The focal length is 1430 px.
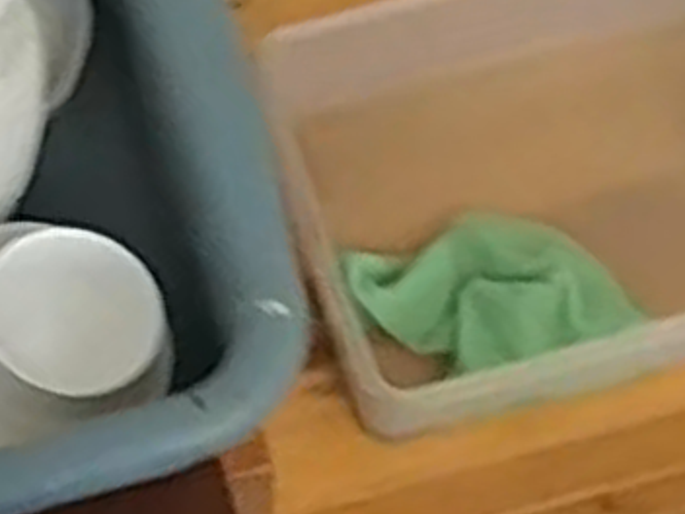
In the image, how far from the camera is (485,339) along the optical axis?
84.0 centimetres

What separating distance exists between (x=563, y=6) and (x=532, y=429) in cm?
25.9

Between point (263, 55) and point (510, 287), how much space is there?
0.642 ft

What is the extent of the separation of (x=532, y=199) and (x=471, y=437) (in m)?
0.177

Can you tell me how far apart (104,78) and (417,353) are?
277 millimetres

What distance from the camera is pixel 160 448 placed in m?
0.492

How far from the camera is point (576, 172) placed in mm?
939

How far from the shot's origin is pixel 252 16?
94.2 centimetres

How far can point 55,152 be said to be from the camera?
0.681 m

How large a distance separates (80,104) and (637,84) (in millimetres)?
401

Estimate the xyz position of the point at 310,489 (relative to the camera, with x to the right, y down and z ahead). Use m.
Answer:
(-0.019, 0.136, 0.832)

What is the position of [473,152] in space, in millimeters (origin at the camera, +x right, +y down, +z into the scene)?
(82, -66, 943)

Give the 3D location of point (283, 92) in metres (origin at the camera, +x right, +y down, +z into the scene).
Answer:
(-0.037, -0.099, 0.878)

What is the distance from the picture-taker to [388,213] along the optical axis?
3.070 ft

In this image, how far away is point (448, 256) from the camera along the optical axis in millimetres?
847

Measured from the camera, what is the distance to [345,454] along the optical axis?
0.837 metres

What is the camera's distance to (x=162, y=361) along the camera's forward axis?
56.9 centimetres
